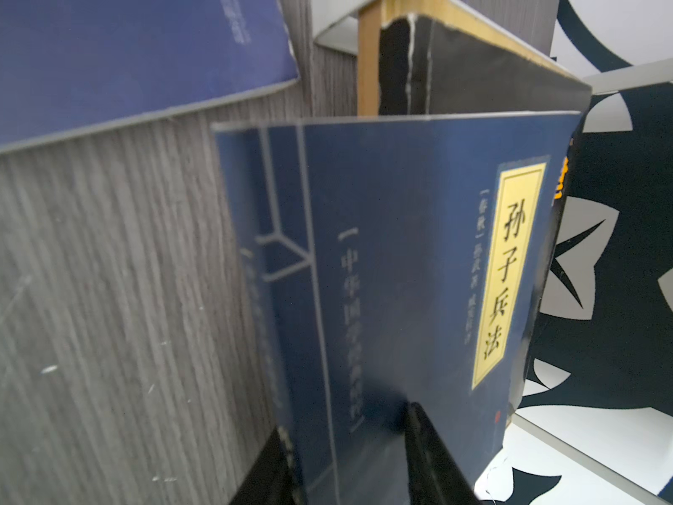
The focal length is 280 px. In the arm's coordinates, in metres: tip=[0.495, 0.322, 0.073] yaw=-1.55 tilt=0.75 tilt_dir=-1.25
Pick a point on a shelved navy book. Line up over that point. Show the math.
Shelved navy book: pixel (443, 227)
Spot straight below the gripper: (358, 418)
Offset right in the image ≈ 0.019 m
Offset up in the image ≈ 0.060 m
Image right, in the arm's axes = (cos(yaw), sin(yaw)) = (cos(-1.55), sin(-1.55)) = (0.021, -1.000)
Image up, in the arm's axes = (-sin(yaw), cos(yaw)) = (1.000, 0.021)
Move = offset right · image right + offset up · image up = 0.019 · (0.021, -1.000) + 0.060 · (1.000, 0.021) = (0.060, -0.018) m
Target = tip + move = (0.495, 0.322) + (0.060, -0.018) = (0.555, 0.304) m
Distance to move = √(0.060² + (-0.018)²) = 0.063 m
Lined up already (within 0.02 m)? 0.063 ≥ 0.02, so no
